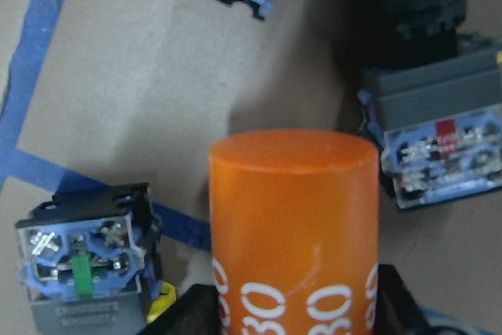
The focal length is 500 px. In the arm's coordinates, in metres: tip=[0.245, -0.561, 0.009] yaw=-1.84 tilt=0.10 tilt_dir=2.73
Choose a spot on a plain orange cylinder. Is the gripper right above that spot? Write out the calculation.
Plain orange cylinder: at (293, 193)
Spot straight below the gripper: (284, 269)
Gap right in the image ≈ -0.001 m
Gap up in the image ≈ 0.048 m
Image right, in the arm's axes = (cos(yaw), sin(yaw)) = (cos(-1.84), sin(-1.84)) = (-0.266, -0.964)
Image up, in the arm's axes = (-sin(yaw), cos(yaw)) = (0.964, -0.266)
Move = gap right · image right + gap up · image up = -0.001 · (-0.266, -0.964) + 0.048 · (0.964, -0.266) = (0.047, -0.012) m
New position = tip + move = (0.245, -0.561) + (0.047, -0.012) = (0.292, -0.573) m
Length of the move = √(0.047² + (-0.012)²) = 0.049 m
Lined up (within 0.02 m)? 0.049 ≥ 0.02, so no
